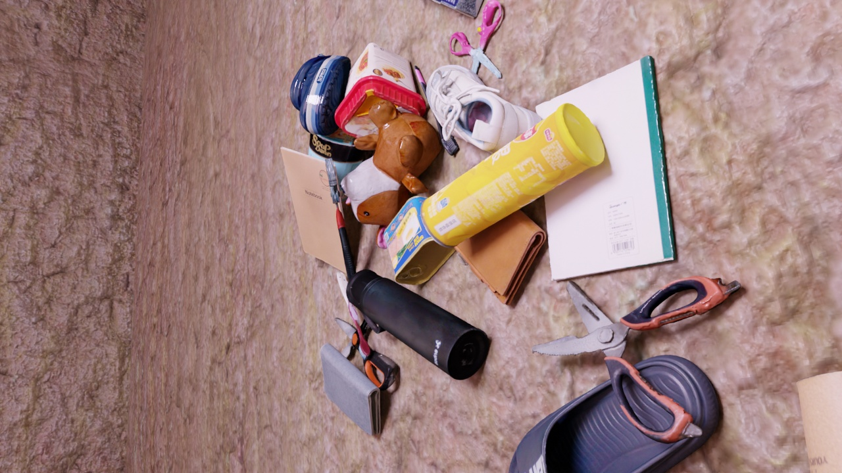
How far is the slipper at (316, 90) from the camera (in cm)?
100.4
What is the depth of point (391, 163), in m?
0.825
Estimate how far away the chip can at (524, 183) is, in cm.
67.1
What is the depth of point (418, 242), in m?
0.822
